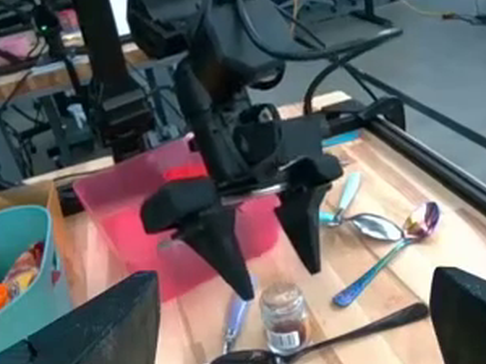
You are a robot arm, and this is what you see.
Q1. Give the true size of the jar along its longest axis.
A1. The longest side of the jar is approximately 63 mm.

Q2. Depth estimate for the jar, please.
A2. The depth of the jar is 467 mm.

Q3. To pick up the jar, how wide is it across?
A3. Width-wise, the jar comes in at 39 mm.

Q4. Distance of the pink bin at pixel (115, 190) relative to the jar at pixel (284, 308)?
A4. Measured point to point, the jar at pixel (284, 308) and the pink bin at pixel (115, 190) are 371 mm apart.

